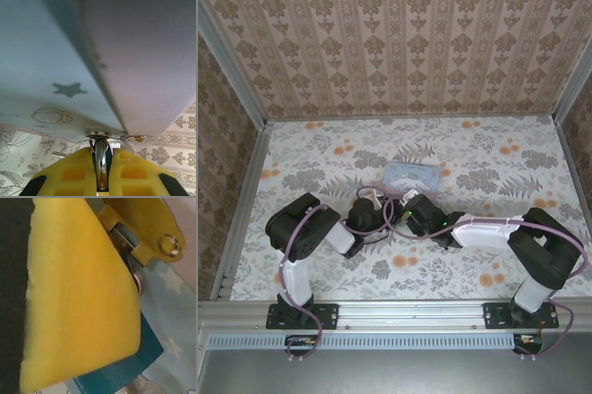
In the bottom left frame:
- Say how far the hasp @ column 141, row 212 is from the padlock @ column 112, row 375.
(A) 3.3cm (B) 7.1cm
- (A) 3.3cm
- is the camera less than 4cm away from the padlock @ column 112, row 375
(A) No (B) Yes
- (A) No
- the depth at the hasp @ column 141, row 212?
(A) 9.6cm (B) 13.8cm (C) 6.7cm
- (C) 6.7cm
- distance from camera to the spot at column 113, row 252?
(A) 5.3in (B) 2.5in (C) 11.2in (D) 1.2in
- (B) 2.5in
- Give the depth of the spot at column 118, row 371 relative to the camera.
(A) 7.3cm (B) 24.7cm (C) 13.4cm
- (A) 7.3cm
